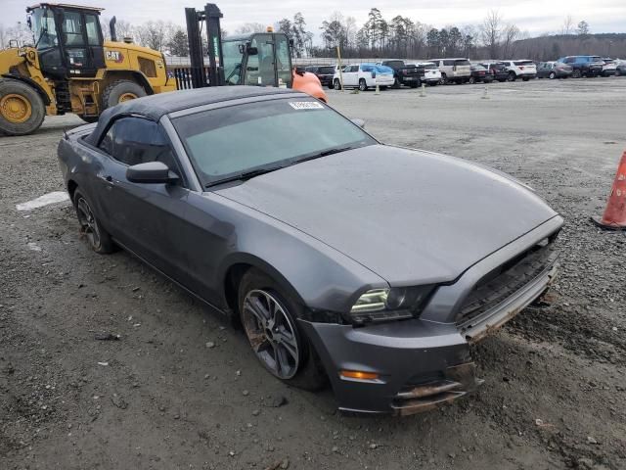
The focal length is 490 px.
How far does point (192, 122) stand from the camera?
137 inches

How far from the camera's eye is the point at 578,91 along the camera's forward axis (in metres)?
23.8

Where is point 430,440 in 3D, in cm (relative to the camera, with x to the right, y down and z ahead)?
(58, 100, 239)

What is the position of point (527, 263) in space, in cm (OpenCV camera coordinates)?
(122, 16, 278)

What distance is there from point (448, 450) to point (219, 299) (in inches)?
61.1

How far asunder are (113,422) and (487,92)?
25483 mm

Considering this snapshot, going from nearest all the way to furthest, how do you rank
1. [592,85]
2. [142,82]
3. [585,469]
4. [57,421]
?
[585,469]
[57,421]
[142,82]
[592,85]

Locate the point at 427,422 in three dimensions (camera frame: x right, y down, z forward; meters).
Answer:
(0.59, 0.96, 2.50)

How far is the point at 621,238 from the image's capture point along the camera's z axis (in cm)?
453

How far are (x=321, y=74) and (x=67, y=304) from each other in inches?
1282

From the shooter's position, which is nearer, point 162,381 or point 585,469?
point 585,469

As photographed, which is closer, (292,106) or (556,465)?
(556,465)

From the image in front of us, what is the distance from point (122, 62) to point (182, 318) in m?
11.6

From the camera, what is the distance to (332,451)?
7.77ft

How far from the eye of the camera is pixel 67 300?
398cm

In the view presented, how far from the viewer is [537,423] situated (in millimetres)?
2439

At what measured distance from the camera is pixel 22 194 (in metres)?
7.11

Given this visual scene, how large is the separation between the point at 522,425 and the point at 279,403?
4.12 feet

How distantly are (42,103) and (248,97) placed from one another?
10703 mm

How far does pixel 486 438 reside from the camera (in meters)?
2.37

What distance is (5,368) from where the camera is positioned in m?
3.11

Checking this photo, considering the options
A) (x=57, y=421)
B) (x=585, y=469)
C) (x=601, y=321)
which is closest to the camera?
(x=585, y=469)
